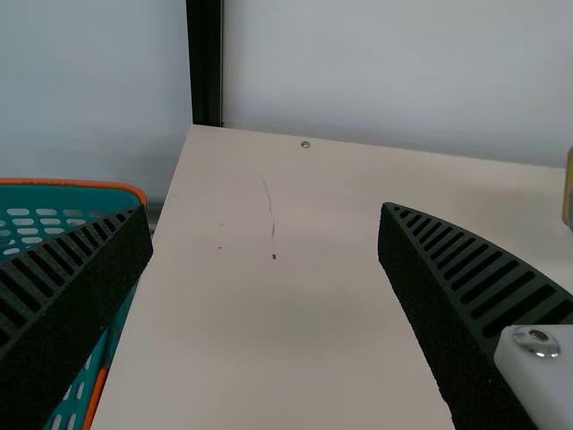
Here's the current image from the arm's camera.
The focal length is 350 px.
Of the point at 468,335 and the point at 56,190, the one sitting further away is the point at 56,190.
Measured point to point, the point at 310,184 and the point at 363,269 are 5.4 inches apart.
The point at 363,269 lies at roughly 14.9 inches from the camera.
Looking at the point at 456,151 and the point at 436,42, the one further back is the point at 456,151.
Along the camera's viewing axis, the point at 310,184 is 18.1 inches out.
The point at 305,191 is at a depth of 17.7 inches.
